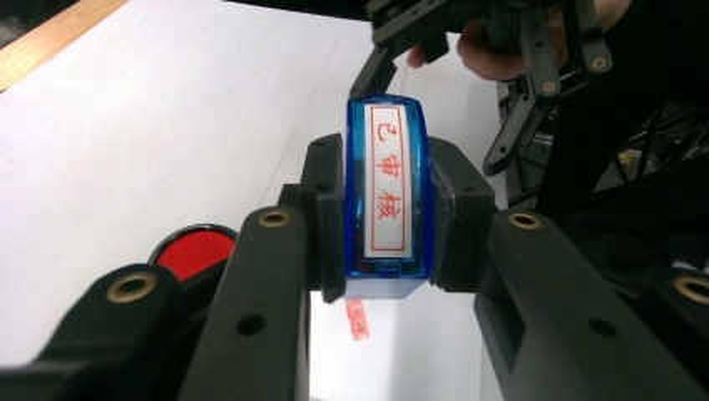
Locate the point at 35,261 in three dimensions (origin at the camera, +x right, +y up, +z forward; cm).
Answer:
(-22.2, -4.2, 25.1)

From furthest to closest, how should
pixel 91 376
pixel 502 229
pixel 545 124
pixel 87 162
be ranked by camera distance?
1. pixel 545 124
2. pixel 87 162
3. pixel 502 229
4. pixel 91 376

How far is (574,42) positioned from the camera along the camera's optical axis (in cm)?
17.4

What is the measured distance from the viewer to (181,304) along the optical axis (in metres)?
0.065

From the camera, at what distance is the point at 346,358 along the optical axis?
222 mm

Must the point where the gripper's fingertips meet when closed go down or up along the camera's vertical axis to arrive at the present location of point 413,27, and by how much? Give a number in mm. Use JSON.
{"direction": "up", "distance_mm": 92}

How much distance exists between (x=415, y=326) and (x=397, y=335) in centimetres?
1.4

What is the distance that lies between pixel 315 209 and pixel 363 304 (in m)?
0.174

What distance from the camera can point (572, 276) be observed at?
0.063 m

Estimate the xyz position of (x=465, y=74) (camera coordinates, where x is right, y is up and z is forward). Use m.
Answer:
(0.130, 0.148, 0.423)

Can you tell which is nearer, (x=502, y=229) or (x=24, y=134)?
(x=502, y=229)

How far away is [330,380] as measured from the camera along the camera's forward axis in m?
0.214

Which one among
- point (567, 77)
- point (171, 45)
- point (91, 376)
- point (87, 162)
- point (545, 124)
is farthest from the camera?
point (545, 124)

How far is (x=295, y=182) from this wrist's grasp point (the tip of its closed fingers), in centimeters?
20.8

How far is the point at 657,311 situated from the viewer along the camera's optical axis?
6.2cm

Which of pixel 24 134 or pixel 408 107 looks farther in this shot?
pixel 24 134

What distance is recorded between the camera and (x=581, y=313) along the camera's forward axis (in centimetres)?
5.5

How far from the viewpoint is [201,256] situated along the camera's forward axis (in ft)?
0.810

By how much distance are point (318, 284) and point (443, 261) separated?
0.032m

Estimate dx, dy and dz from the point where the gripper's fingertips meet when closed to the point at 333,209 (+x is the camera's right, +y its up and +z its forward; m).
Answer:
(-0.010, -0.007, -0.024)

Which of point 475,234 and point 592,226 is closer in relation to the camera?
point 475,234

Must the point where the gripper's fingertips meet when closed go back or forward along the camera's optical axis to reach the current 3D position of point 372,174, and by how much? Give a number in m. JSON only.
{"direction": "back", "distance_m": 0.022}

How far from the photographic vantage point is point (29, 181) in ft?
0.965

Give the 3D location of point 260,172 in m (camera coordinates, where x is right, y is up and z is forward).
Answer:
(-0.081, 0.024, 0.312)

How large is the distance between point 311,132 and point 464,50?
167 millimetres
